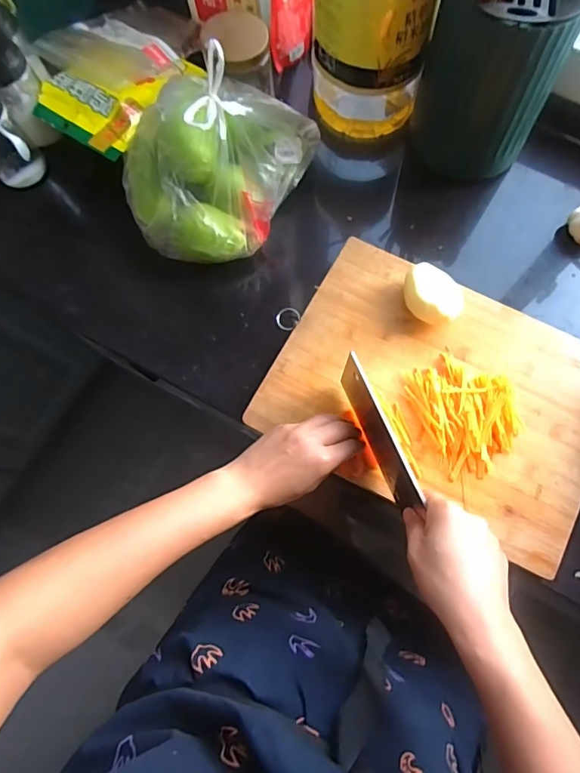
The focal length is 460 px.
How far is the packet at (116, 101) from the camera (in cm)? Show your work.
Endpoints: (54, 74), (201, 74)
Actual size ≈ 18.7 cm
Size in the image = 201 − 54 = 147 px
Depth = focal length × actual size ÷ size in the image = 460 × 18.7 ÷ 147 = 58.5 cm
